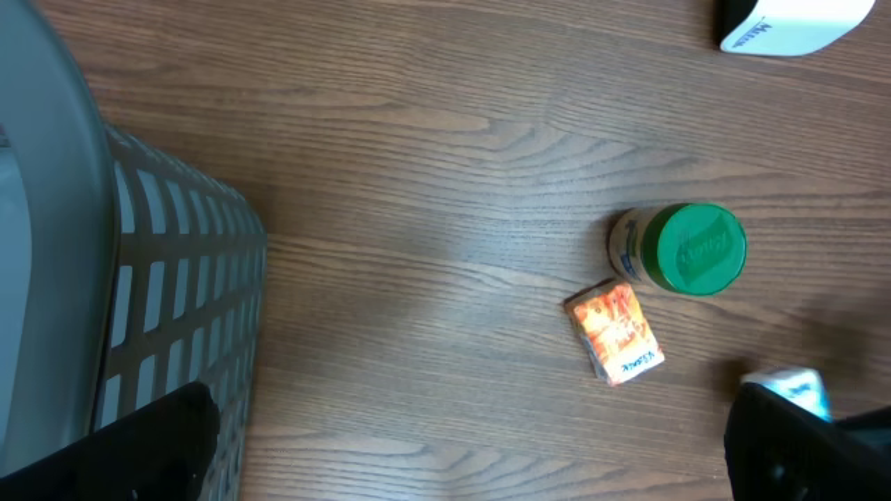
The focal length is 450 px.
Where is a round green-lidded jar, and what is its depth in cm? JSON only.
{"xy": [678, 245], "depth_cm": 30.9}
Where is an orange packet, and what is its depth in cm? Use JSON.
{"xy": [610, 324], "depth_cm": 36.4}
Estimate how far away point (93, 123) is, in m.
0.104
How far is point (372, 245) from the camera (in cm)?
38.0
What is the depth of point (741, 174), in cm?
39.5
